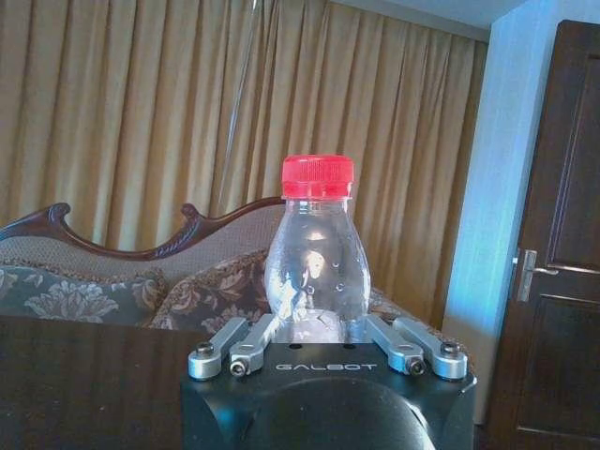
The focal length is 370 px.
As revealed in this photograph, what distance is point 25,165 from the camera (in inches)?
81.04

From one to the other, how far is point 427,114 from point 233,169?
137.0 centimetres

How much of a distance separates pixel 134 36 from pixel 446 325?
8.116 feet

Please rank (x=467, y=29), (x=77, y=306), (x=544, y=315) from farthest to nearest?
(x=467, y=29) → (x=544, y=315) → (x=77, y=306)

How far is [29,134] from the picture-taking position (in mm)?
2048

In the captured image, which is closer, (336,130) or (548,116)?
(548,116)

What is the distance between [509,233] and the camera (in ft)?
5.69

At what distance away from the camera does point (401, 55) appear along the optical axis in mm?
2436

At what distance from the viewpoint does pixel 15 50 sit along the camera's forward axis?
2001 mm

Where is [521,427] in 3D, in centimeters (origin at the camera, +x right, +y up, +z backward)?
(105.2, -93.6, -169.0)

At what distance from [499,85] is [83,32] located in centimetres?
232.5

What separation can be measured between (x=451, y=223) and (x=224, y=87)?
174.2 cm

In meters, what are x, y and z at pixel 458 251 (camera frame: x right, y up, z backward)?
(0.945, -0.142, -2.115)

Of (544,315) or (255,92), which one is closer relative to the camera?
(544,315)

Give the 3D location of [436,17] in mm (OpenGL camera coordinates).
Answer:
(883, 1319, -2280)

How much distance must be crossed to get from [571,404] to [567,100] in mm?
1382

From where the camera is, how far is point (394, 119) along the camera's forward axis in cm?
246.9

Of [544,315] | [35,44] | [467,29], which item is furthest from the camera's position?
[467,29]

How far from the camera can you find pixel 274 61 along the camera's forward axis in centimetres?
228.8

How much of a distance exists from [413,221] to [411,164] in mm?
394

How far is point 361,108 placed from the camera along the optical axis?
2409 mm

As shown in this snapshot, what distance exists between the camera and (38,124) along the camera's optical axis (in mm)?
2053

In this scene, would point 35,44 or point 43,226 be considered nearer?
point 43,226
